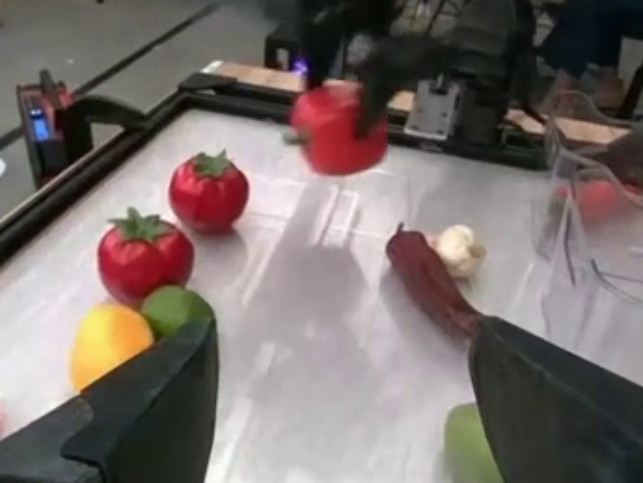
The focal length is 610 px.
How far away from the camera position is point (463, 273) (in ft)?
1.678

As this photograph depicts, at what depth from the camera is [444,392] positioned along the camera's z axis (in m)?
0.417

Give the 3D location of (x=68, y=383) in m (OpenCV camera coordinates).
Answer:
(-0.169, 0.094, 0.392)

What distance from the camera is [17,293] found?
1.499 ft

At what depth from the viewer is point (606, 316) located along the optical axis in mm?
389

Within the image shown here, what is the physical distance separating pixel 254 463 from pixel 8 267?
10.76 inches

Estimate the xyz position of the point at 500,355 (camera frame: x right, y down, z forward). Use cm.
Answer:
(2.7, 1.8, 9.5)

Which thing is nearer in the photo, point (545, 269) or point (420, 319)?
point (420, 319)

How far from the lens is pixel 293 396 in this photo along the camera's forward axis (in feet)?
1.322

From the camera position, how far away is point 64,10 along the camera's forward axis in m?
3.907

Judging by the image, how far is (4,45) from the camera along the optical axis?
3.313 m

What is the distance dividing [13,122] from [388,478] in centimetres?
268.0

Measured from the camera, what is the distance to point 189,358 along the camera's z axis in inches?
3.39

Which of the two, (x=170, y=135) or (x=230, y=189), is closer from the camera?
(x=230, y=189)

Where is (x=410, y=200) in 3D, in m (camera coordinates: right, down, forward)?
(0.091, -0.042, 0.628)

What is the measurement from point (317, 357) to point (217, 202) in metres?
0.167

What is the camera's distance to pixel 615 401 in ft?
0.243

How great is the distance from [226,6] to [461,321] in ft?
14.004

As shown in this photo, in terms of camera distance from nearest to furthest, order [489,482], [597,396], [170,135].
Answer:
[597,396] < [489,482] < [170,135]

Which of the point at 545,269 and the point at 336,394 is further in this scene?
the point at 545,269

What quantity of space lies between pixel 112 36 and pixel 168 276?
3553mm

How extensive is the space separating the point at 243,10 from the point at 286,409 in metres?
4.221

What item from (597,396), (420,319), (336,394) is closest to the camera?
(597,396)
